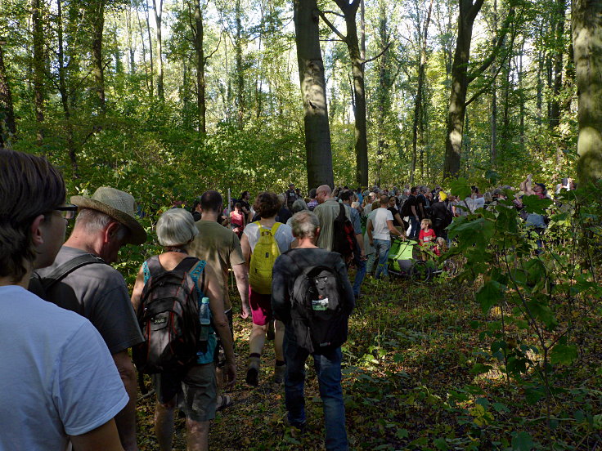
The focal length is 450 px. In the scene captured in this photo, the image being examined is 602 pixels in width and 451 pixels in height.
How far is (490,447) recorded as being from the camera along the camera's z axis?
3.47m

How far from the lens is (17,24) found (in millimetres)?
11352

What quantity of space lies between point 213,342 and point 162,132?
14148mm

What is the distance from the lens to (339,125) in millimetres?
47844

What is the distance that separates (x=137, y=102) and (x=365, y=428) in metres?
18.0

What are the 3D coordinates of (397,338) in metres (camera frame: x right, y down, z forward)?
(1.30, 1.53, 6.14)

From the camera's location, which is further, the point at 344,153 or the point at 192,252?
the point at 344,153

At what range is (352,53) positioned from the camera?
684 inches

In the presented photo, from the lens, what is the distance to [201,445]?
2943 mm

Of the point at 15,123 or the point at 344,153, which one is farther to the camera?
the point at 344,153

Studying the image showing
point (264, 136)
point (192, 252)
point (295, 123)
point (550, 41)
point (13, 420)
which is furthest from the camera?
point (295, 123)

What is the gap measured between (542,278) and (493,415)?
173cm

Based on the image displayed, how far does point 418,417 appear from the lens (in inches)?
160

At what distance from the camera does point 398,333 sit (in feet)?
19.9

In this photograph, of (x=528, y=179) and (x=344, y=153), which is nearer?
(x=528, y=179)

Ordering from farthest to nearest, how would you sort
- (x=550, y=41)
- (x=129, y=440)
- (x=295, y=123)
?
(x=295, y=123) > (x=550, y=41) > (x=129, y=440)

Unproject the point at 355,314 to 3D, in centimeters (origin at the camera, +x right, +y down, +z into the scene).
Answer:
(87, 142, 727)

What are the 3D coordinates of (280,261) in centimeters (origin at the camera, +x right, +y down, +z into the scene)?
(-15, 28, 349)

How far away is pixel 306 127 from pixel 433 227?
5.28 m

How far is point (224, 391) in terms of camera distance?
493 centimetres

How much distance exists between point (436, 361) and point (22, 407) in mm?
4932

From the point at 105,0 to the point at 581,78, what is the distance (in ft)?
47.8

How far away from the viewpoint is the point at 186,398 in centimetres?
295
